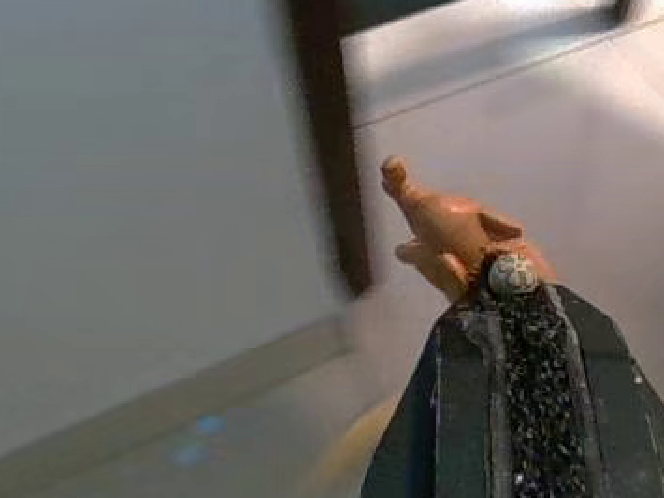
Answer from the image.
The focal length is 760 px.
[request] Report the depth difference of the spot at pixel (446, 225) with respect to the spot at pixel (438, 478). Use cm. Round it. Format: JSON
[reply] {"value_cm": 5}
[request] Is the spot at pixel (453, 324) less than 20 centimeters away from where the picture was taken? Format: JSON
[reply] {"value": true}
[request] Camera-to-spot at pixel (657, 424) range? Use cm. Round it. Format: JSON
[reply] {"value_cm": 8}
[request] I need to know if the spot at pixel (150, 14) is closer than 20 centimeters to the camera. Format: JSON
[reply] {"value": false}
[request] Of the spot at pixel (298, 386) and the spot at pixel (287, 43), which has the smaller depth? Format: JSON
[reply] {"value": "spot at pixel (287, 43)"}
[request] Please compute the straight-line distance between the spot at pixel (446, 225) and the spot at pixel (657, 424). Use cm. Round it. Format: JSON
[reply] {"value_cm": 5}
